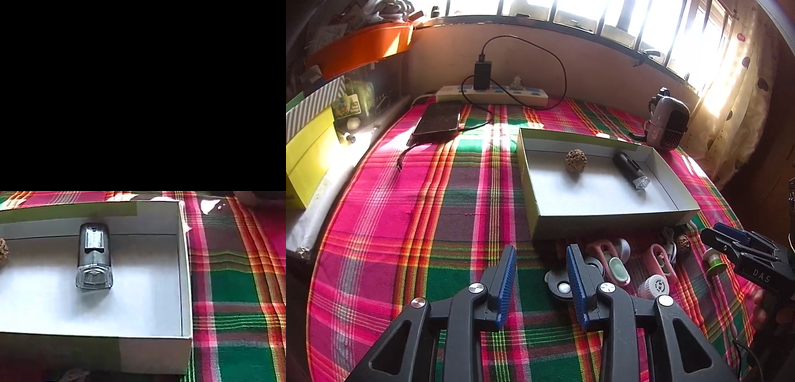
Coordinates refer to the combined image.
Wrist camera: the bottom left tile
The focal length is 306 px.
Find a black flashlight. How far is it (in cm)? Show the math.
Position in the image: (94, 254)
Edges: (78, 256), (109, 256)
Span in pixels = 109 - 78 = 31 px
Real span ≈ 2.3 cm
Distance from the camera = focal length · real span / span in pixels = 306 · 2.3 / 31 = 22.7 cm
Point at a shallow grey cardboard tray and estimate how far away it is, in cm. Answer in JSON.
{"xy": [42, 339], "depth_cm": 16.1}
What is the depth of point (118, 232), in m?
0.271
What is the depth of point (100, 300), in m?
0.221
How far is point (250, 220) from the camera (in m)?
0.284
